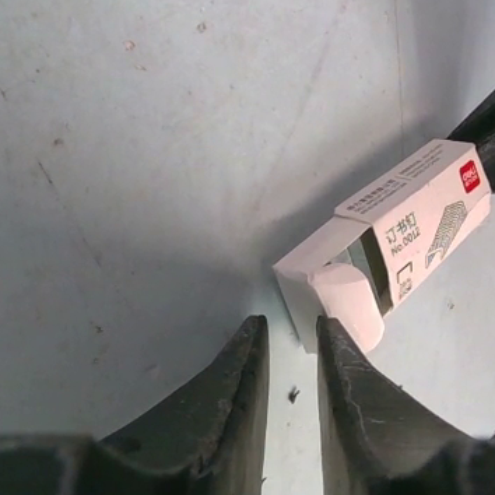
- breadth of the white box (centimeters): 3.1
